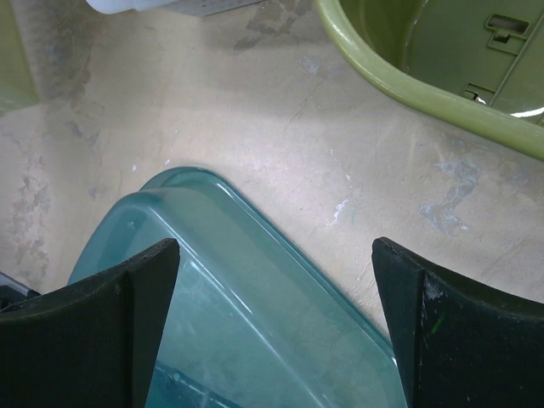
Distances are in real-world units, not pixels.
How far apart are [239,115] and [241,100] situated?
0.57 inches

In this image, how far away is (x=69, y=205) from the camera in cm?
46.6

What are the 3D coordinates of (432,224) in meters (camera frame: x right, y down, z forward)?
(0.123, 0.013, 0.265)

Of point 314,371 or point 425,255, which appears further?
point 314,371

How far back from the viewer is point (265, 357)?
0.340 m

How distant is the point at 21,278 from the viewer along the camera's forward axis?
1.748ft

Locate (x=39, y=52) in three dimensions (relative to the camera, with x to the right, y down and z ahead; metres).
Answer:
(-0.343, -0.225, 0.476)

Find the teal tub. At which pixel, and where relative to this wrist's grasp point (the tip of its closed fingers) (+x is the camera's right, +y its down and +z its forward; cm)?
(221,280), offset (-4.3, 4.1, 11.2)

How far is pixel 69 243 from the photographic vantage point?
1.546 ft

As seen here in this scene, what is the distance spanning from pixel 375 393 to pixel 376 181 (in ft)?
0.611

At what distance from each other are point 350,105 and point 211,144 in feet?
0.492

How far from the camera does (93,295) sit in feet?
0.275

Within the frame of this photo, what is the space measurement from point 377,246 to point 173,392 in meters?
0.361

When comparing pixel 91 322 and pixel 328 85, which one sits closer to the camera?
pixel 91 322

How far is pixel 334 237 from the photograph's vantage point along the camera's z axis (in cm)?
30.1

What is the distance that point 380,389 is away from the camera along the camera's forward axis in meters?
0.290

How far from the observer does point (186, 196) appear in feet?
1.028

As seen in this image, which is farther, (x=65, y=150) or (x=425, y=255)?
(x=65, y=150)
